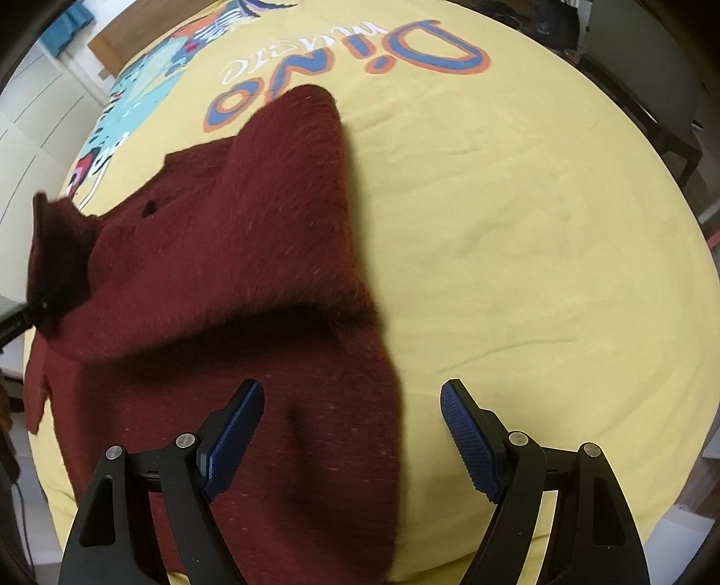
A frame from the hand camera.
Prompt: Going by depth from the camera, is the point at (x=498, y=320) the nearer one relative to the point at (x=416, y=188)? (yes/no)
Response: yes

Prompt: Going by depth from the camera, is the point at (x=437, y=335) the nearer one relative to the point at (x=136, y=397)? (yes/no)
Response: yes

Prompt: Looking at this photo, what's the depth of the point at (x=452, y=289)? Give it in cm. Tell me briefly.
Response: Maybe 14.7 cm.

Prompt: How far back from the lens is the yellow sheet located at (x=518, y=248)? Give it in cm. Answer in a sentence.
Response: It's roughly 14.4 cm from the lens.

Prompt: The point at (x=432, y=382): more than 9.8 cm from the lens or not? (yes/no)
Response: yes

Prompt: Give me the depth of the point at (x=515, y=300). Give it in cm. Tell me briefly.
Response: Maybe 13.8 cm.

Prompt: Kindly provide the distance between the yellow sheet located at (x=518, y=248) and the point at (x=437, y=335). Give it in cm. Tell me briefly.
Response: 7.4 cm

